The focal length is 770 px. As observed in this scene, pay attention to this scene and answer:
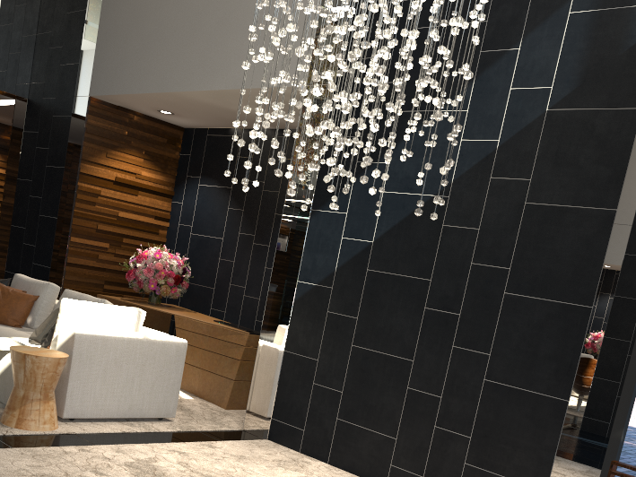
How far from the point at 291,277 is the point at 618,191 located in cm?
252

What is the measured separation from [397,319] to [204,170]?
4.35m

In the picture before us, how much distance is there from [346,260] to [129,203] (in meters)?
4.02

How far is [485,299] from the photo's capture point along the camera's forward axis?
5.03 m

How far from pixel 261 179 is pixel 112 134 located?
5.83 ft

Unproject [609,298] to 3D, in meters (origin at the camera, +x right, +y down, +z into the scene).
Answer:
(1.65, 0.35, 4.53)

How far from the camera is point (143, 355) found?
5.77 meters

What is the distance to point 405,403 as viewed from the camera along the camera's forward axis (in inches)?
208

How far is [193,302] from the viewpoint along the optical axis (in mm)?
8941

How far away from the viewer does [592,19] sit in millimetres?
4942

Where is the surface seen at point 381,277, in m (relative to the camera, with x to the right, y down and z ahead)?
(0.45, 0.28, 5.60)

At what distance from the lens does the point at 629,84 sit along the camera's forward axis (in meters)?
4.71

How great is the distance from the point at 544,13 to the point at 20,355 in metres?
3.92

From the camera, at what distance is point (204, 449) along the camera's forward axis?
5319mm

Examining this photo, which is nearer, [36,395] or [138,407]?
[36,395]

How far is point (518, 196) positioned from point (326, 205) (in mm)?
1568

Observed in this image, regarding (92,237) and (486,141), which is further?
(92,237)

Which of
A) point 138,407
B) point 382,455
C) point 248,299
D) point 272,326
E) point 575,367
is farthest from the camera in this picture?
point 248,299

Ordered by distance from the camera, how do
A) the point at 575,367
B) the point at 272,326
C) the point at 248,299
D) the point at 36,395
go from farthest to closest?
1. the point at 248,299
2. the point at 272,326
3. the point at 36,395
4. the point at 575,367

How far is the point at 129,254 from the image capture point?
29.7 feet

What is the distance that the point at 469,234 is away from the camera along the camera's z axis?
5.20 metres

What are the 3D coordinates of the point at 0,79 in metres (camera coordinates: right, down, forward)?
(-3.66, -1.81, 9.23)

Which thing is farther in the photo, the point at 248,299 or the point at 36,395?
the point at 248,299
